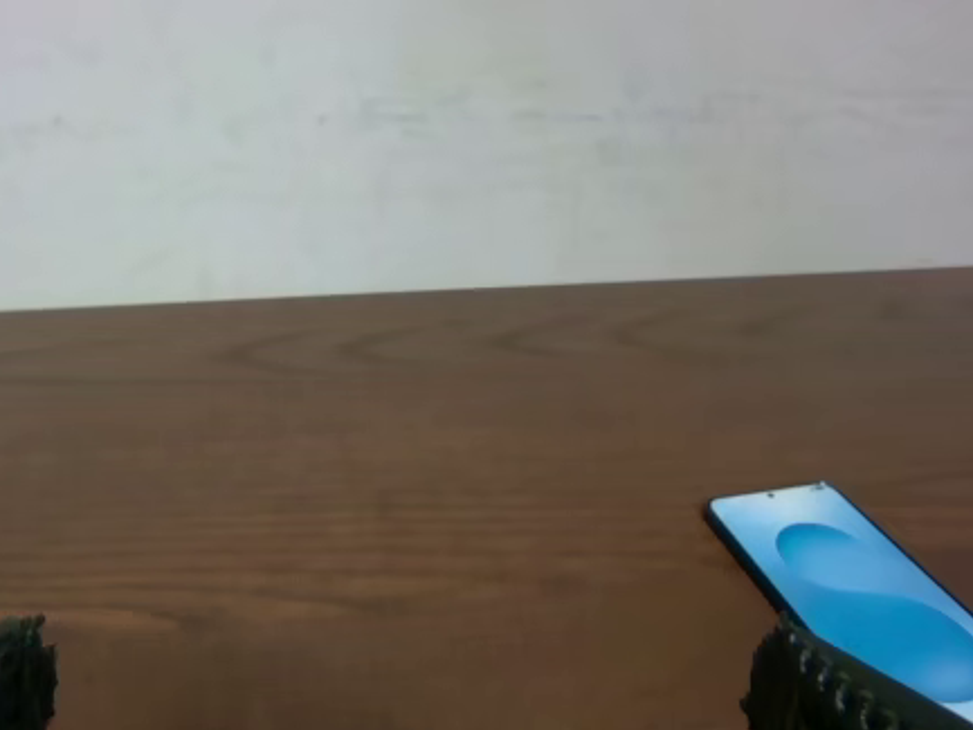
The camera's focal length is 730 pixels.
Q: Side offset from my fingertips to the phone? Answer in millimetres.
A: 194mm to the right.
Q: how far forward must the claw go to be level with the phone
Answer in millimetres.
A: 191mm.
